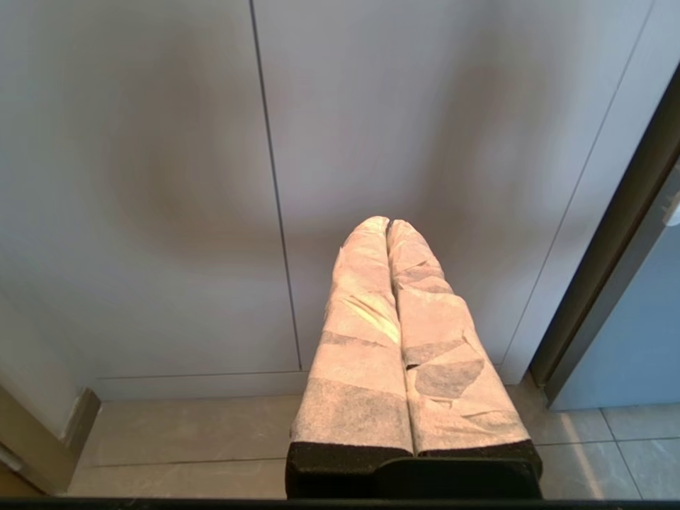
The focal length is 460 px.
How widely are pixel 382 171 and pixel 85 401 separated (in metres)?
0.84

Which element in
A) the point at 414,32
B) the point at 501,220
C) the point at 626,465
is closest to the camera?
the point at 414,32

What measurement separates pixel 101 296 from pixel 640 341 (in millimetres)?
994

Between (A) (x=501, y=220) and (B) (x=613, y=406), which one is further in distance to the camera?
(B) (x=613, y=406)

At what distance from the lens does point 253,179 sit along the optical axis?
2.216 ft

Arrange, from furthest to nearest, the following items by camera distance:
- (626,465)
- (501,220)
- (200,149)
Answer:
(626,465) > (501,220) > (200,149)

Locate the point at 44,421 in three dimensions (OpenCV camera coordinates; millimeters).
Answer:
(-571, 322, 901)

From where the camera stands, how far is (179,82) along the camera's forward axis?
0.57m

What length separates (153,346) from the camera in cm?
94.3

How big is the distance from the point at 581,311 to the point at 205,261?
707mm

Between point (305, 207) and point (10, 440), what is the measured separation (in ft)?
2.14

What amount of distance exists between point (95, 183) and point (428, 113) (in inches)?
18.53

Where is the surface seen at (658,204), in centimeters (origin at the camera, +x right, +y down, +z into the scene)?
(46.7, -7.5, 68.5)

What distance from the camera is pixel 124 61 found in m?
0.55

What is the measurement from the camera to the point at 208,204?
70.1cm

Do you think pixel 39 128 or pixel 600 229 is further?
pixel 600 229

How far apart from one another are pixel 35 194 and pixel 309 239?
0.40m

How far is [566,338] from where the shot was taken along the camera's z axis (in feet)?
3.16

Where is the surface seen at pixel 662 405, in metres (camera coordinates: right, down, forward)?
(0.762, 0.356, 1.097)

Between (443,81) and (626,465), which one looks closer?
(443,81)

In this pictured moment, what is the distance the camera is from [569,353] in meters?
0.96

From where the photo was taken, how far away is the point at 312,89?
23.03 inches

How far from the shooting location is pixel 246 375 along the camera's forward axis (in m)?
1.05
